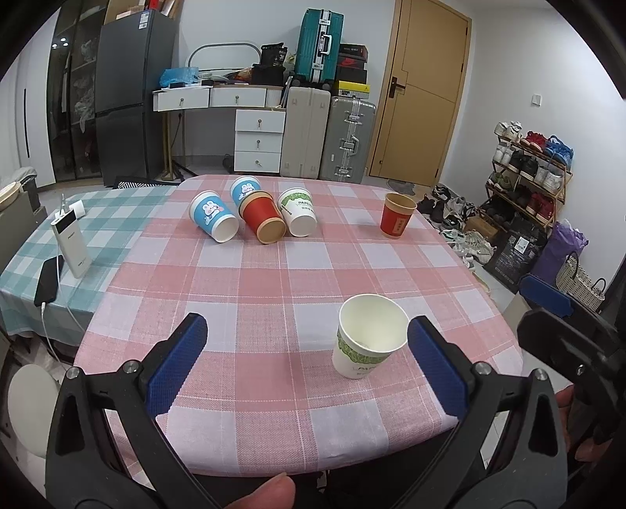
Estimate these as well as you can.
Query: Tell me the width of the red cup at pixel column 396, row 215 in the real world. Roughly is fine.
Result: 7 centimeters
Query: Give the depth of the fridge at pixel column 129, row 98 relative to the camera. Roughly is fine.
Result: 136 centimeters
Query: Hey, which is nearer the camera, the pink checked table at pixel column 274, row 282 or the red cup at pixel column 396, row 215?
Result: the pink checked table
